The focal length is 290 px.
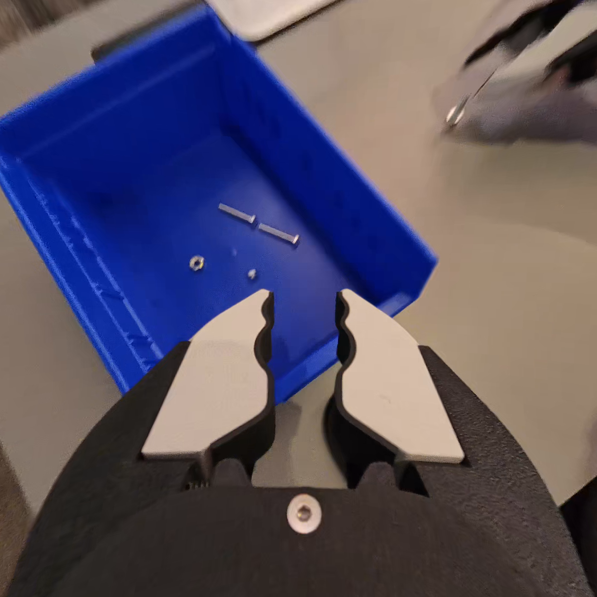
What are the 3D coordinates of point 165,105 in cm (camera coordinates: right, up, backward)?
(-12.5, 18.1, -28.6)

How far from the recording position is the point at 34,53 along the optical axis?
38.3 cm

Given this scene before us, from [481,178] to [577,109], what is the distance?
0.149 m

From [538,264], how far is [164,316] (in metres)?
0.383

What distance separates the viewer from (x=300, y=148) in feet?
0.831

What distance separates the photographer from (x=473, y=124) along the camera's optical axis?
0.334 metres

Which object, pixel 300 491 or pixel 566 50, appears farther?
pixel 566 50

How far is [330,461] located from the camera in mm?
256

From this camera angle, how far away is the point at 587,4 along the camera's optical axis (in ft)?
0.753

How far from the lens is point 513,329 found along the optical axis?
0.276 metres

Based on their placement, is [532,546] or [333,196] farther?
[333,196]

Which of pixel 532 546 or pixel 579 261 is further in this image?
pixel 579 261

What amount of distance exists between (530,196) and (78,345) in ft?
1.627

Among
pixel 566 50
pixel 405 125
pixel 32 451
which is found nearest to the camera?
pixel 566 50

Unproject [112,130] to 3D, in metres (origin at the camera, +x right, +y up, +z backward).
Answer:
(-0.169, 0.152, -0.276)

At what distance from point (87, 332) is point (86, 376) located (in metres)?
0.130

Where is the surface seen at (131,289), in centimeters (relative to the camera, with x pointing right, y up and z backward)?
(-15.2, 0.8, -27.0)

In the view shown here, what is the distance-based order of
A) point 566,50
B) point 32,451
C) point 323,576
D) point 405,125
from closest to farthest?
point 323,576
point 566,50
point 32,451
point 405,125

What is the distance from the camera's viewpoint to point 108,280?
0.248 meters

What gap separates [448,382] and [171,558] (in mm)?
73

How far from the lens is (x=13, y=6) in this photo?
1.429 m

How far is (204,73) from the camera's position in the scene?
28.5 cm

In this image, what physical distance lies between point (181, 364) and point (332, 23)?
0.473 m
